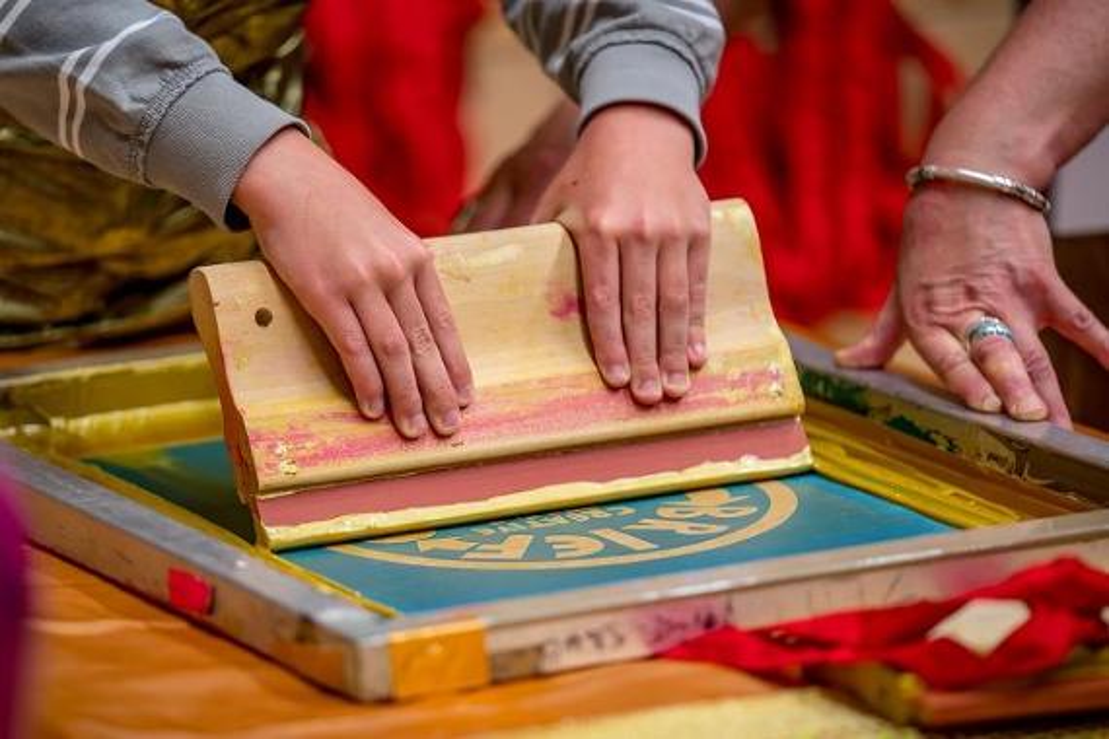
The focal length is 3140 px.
- How far does the wooden squeegee seen at (512, 405) extend at its longest, in metres? A rough figure will do. Leave out the unit.
= 0.3
- Length of the straight line joining the silver bracelet seen at (979, 181) and the wooden squeegee seen at (512, 405), in metres? A rough figure will do. Leave out the unit.
= 0.3
- Camera distance of the wooden squeegee seen at (512, 405), in metres? A rough figure will do. Leave out the unit.
= 1.5
